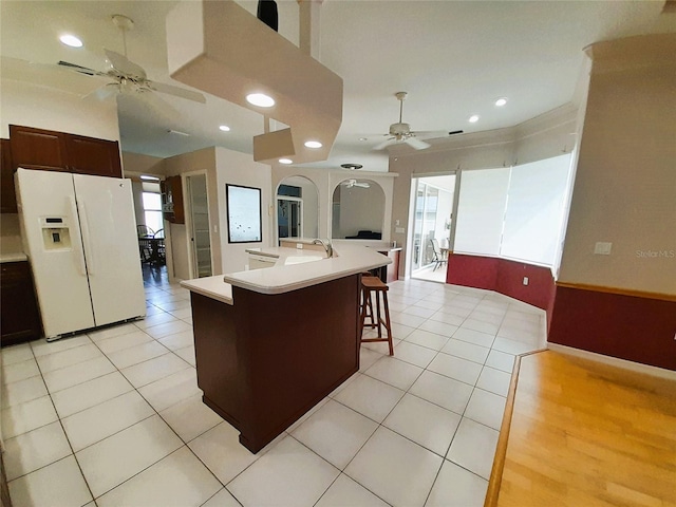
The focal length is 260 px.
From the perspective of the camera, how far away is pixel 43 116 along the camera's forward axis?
2830 mm

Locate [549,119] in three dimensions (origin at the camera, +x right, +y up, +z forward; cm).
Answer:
(305, 192, 374)

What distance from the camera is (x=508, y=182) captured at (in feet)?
14.9

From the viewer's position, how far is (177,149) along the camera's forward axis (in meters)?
6.20

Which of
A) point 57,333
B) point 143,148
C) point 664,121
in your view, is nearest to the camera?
point 664,121

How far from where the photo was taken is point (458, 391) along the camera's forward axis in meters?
2.18

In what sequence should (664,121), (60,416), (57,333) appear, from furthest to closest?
(57,333) > (664,121) > (60,416)

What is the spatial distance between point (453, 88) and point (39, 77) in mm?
4557

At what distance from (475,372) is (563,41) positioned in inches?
120

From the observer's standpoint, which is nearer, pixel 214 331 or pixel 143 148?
pixel 214 331

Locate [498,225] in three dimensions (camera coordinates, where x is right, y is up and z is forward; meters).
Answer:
(2.90, 0.51, 4.71)

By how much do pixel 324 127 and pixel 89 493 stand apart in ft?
7.41

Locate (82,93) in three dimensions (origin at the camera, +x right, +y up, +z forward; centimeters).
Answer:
(-297, 186, 302)

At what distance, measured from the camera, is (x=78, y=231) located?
2.81 meters

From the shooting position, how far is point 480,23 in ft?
6.73

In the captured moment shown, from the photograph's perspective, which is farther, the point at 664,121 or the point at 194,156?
the point at 194,156

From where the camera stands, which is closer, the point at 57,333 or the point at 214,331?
the point at 214,331

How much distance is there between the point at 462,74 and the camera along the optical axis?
2785 millimetres

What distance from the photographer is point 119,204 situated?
308 cm

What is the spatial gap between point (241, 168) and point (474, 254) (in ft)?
15.5

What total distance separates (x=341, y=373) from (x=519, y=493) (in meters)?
1.29

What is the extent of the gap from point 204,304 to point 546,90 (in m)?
4.31

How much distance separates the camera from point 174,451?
159 centimetres
